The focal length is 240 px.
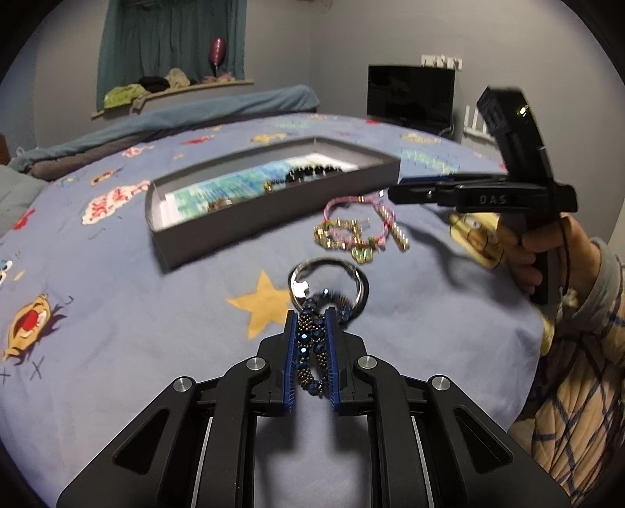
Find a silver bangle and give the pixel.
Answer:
[330, 283]

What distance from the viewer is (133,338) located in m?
0.11

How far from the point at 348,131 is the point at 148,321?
0.72 metres

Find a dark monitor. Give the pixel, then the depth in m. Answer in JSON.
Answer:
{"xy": [410, 96], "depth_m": 1.270}

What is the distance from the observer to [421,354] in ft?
0.41

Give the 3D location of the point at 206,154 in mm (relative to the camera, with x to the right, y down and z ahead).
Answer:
(-253, -249, 497)

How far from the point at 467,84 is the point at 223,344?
1796 mm

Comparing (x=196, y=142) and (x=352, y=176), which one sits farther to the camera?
(x=196, y=142)

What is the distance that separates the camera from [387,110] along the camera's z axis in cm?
147.7

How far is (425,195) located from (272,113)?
1225 millimetres

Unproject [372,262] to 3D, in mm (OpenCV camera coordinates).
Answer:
(45, 3, 177)

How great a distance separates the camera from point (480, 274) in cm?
17.7

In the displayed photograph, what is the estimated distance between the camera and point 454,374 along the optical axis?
0.11 metres

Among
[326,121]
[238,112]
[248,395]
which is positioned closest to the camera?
[248,395]

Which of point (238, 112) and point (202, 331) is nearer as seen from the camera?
point (202, 331)

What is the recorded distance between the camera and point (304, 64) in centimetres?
201.6

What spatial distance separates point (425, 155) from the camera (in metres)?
0.46

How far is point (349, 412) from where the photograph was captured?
6.3 cm

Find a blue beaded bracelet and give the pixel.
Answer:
(311, 344)

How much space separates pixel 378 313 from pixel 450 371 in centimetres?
6.1
